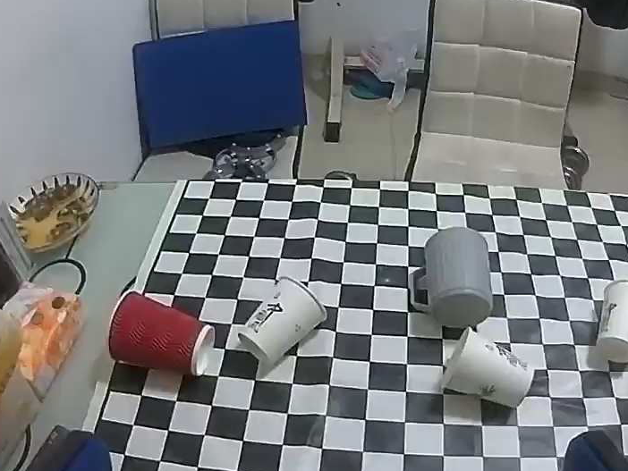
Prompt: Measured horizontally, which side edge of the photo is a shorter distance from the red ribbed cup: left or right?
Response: Left

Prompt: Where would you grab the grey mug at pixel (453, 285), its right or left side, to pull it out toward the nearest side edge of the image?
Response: Right

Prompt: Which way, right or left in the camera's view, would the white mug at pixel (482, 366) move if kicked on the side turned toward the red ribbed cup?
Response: Right

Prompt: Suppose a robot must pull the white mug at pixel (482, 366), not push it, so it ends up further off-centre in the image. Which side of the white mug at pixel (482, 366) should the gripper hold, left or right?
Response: Right

